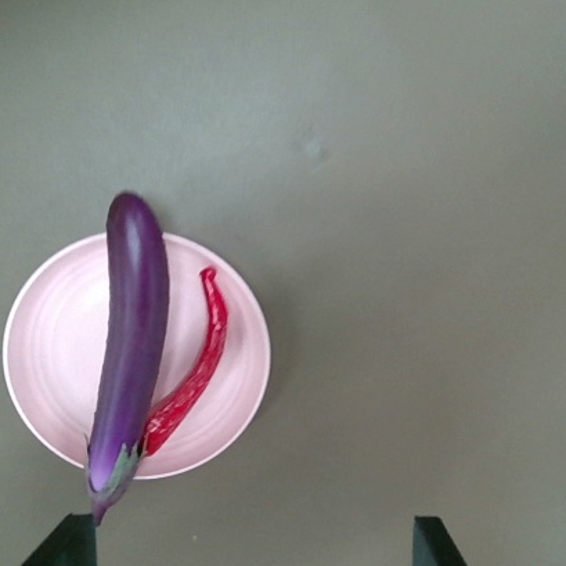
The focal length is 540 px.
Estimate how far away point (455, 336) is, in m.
0.479
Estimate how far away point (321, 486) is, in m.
0.489
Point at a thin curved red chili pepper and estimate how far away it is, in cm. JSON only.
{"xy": [173, 407], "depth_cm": 42.6}
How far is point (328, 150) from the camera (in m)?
0.426
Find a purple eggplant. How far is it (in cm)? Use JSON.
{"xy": [137, 252], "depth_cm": 36.9}
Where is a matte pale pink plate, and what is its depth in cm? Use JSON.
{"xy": [57, 324], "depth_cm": 41.8}
